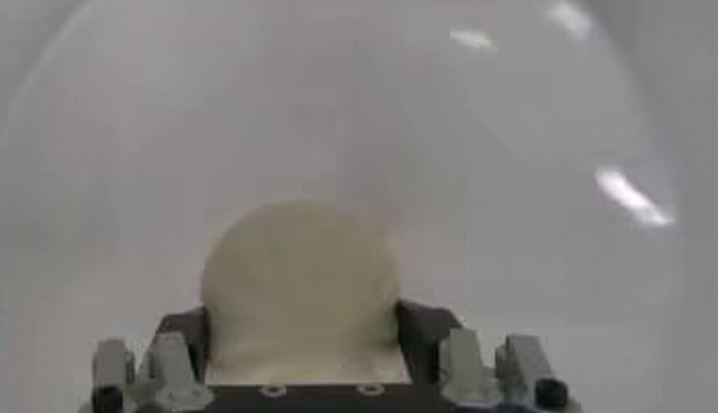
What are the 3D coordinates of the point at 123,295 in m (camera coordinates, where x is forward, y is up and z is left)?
(0.289, -0.039, 0.103)

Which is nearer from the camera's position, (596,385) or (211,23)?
(211,23)

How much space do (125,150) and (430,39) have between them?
0.483 ft

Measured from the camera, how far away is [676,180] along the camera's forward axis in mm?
384

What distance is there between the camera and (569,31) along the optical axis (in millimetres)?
329

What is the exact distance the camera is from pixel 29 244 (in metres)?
0.271

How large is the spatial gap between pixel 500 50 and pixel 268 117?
11.3cm

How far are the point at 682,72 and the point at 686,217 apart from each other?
78 mm

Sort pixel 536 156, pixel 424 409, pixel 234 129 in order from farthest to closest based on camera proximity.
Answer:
pixel 536 156, pixel 234 129, pixel 424 409

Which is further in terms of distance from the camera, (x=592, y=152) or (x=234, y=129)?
(x=592, y=152)

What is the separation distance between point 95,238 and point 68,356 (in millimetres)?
52

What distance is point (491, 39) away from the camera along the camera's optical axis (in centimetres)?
32.0

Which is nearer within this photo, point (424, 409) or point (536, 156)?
point (424, 409)

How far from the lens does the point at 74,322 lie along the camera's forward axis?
0.283 m

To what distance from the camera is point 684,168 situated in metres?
0.385

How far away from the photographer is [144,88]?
0.280m

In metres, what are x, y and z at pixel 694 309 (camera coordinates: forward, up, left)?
(0.395, -0.055, -0.180)

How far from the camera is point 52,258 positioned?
0.905 feet

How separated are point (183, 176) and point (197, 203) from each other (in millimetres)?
13

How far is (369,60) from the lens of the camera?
31.2cm

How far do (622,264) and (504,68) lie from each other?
0.390 feet

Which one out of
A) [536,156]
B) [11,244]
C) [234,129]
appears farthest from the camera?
[536,156]

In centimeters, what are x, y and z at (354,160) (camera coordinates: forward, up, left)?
(31.8, 2.2, 0.3)
